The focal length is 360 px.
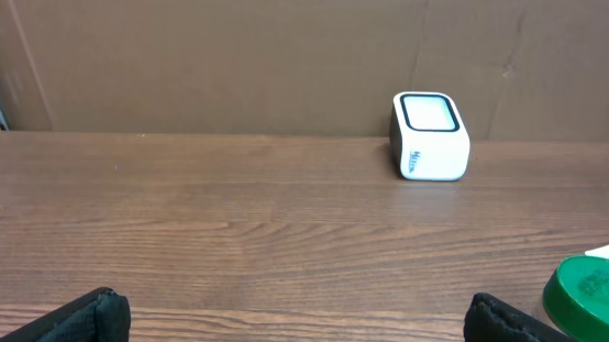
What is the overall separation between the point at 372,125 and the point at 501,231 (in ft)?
0.97

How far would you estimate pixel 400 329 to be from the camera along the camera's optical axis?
0.29m

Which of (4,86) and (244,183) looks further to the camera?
(4,86)

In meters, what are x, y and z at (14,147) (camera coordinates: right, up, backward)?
(-0.474, 0.038, -0.563)

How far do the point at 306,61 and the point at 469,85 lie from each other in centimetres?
27.1

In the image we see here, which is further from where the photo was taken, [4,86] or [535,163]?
[4,86]

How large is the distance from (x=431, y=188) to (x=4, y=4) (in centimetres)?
73.3

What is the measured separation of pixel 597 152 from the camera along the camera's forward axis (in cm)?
59.8

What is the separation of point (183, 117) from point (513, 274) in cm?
55.9

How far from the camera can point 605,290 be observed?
0.22 m

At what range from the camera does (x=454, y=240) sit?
388 mm

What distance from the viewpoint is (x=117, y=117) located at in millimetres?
657

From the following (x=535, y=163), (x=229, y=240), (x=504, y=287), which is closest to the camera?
(x=504, y=287)

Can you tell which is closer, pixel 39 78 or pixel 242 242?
pixel 242 242

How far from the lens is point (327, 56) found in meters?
0.59

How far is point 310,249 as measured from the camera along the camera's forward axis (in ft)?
1.21

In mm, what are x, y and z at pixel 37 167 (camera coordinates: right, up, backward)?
(-391, 5, -506)

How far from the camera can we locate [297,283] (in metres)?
0.33

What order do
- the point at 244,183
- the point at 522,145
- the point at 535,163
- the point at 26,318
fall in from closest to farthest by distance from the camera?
1. the point at 26,318
2. the point at 244,183
3. the point at 535,163
4. the point at 522,145

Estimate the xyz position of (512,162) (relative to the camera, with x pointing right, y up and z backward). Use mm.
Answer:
(320, 13, -558)

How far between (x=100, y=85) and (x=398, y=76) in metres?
0.52

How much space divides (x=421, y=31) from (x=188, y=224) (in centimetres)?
44.6

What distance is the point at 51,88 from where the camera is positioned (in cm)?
63.9
